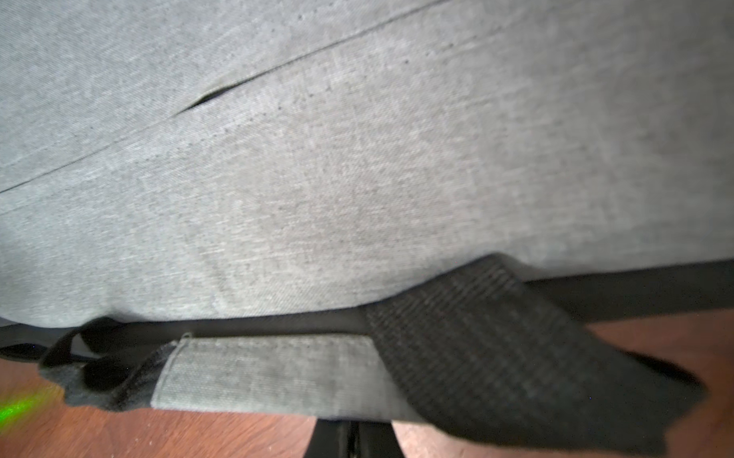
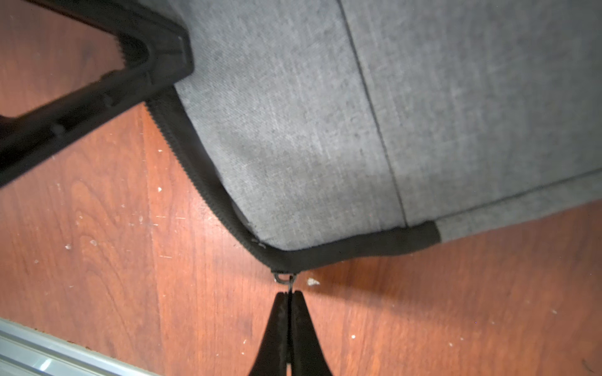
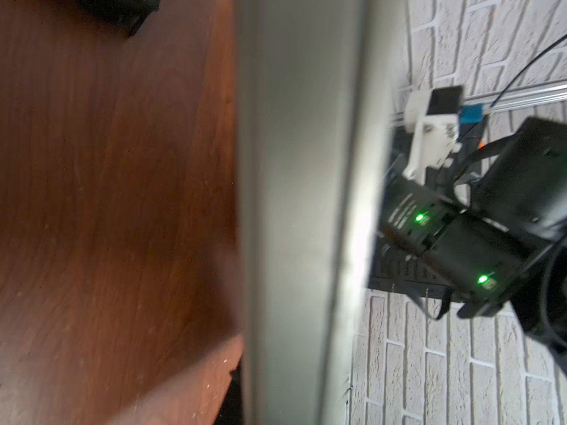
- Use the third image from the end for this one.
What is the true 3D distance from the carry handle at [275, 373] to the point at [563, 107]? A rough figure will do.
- 11cm
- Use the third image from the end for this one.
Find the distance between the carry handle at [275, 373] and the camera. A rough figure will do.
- 8cm
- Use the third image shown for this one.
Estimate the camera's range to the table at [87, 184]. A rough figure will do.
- 15cm
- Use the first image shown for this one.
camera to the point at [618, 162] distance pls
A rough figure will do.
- 7cm
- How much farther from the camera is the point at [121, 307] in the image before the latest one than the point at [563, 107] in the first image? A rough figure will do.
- 8cm
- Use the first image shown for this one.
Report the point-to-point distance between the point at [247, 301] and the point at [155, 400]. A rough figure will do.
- 4cm
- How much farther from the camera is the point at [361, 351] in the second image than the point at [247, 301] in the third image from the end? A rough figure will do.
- 2cm
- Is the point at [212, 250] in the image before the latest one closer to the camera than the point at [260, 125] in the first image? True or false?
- False
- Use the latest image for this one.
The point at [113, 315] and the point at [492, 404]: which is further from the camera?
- The point at [492, 404]
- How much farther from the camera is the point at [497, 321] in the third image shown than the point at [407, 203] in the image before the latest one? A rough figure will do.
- 48cm
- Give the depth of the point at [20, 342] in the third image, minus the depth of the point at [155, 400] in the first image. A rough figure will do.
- 3cm
